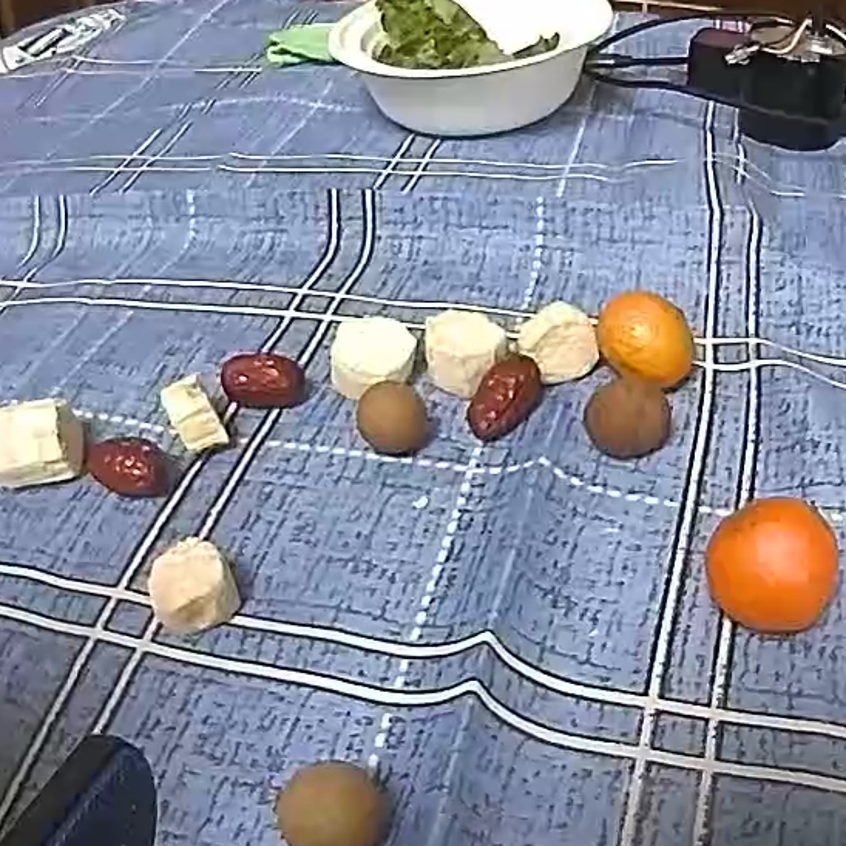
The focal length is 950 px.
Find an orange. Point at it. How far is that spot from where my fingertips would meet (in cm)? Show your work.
Where the fingertips would meet: at (553, 756), depth ≈ 12.9 cm
Orange: at (769, 562), depth ≈ 22.3 cm
Ahead = object depth − fingertip depth = 22.3 − 12.9 = 9.4 cm
Right of the fingertips ≈ 5.3 cm
Down from the fingertips ≈ -2.0 cm
Total distance = √(ahead² + right² + down²) = √(9.4² + 5.3² + (-2.0)²) = 11.0 cm
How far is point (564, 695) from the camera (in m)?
0.225
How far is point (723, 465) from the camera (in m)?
0.285
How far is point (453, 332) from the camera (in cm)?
30.7
